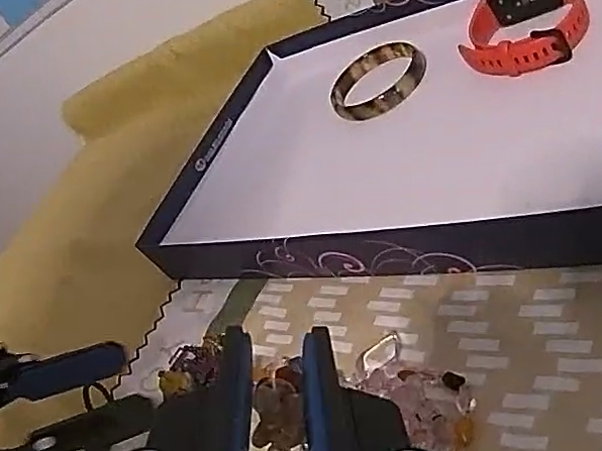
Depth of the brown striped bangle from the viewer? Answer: 0.338 m
